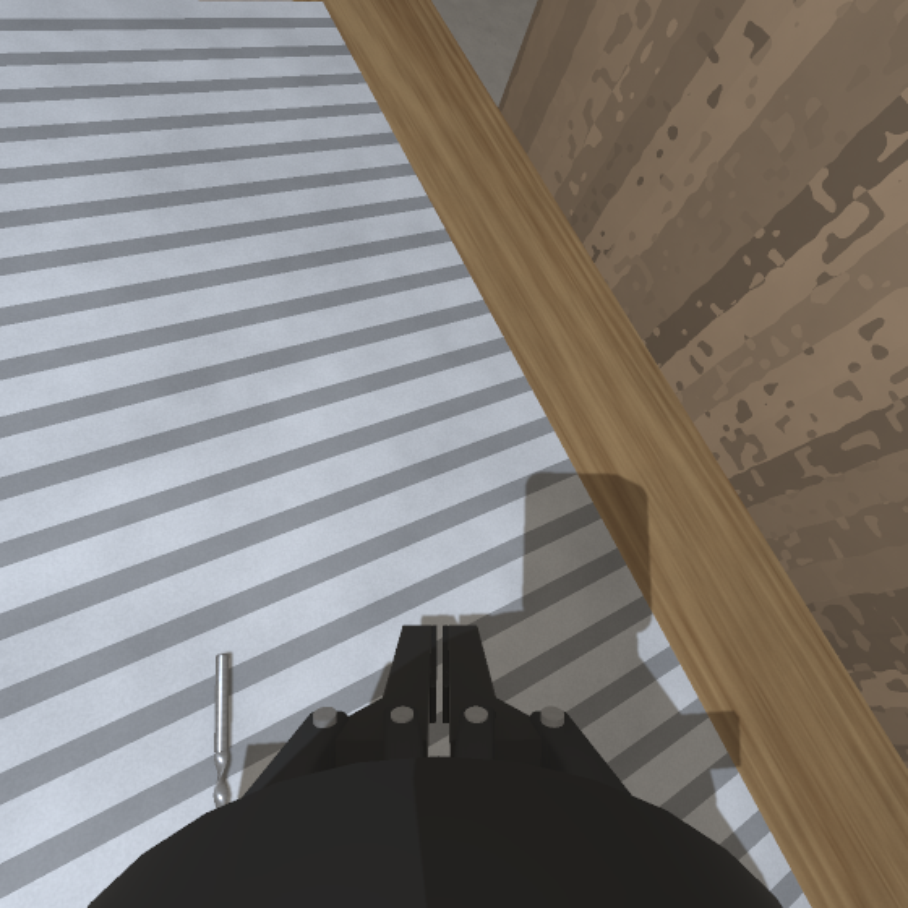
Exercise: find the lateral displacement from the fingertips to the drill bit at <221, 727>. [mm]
left: 59
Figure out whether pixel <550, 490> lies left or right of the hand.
right
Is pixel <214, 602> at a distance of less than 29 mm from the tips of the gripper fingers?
Nope.
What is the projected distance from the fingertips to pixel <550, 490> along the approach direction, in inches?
2
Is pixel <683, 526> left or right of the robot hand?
right
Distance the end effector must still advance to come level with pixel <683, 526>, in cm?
7
